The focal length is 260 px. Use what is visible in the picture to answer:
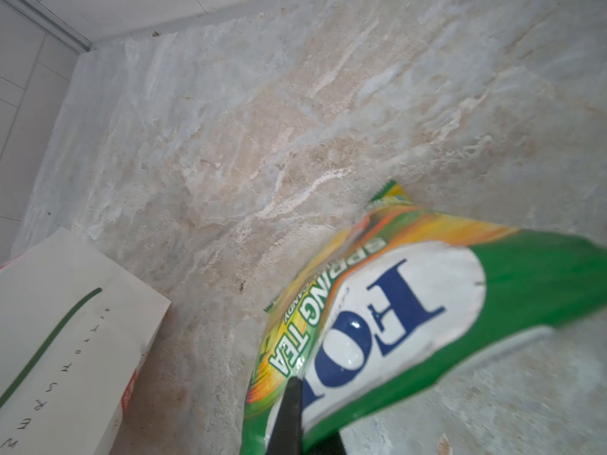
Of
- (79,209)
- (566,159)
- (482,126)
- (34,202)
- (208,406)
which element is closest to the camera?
(566,159)

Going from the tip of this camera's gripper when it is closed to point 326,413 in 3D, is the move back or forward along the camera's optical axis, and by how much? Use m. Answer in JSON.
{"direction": "back", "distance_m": 0.024}

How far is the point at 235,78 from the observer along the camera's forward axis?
299 mm

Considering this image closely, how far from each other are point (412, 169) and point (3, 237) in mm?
804

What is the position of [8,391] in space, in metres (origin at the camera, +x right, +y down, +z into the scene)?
(-0.178, 0.092, 0.146)

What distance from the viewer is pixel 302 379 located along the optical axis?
7.9 cm

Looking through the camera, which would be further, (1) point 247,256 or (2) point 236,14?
(2) point 236,14

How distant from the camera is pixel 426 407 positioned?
14.2 cm

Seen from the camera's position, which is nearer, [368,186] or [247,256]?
[368,186]

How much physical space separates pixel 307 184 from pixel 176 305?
17.9cm

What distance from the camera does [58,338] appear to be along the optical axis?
0.577 feet

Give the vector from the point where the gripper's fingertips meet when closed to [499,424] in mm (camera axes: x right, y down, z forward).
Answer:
(103, 39, 35)

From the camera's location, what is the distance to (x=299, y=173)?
8.97 inches

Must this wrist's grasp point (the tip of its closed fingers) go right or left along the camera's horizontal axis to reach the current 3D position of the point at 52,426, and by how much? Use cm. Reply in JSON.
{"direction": "left", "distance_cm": 15.5}

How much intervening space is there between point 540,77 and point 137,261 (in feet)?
1.300

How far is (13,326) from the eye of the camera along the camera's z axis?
0.538ft

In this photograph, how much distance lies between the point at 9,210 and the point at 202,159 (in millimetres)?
570

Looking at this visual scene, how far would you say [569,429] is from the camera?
0.376ft

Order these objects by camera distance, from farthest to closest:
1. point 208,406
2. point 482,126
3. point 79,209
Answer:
point 79,209, point 208,406, point 482,126

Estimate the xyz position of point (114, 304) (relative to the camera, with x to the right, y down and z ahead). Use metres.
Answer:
(-0.164, 0.063, 0.218)

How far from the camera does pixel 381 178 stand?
7.56 inches

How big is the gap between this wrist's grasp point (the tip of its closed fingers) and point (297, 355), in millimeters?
12

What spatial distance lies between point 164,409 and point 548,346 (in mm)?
302

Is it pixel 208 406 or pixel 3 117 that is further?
pixel 3 117

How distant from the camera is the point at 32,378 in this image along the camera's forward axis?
0.156 meters

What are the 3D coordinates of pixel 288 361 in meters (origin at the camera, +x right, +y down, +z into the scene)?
(-0.006, 0.052, 0.102)

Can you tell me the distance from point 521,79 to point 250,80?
0.236 metres
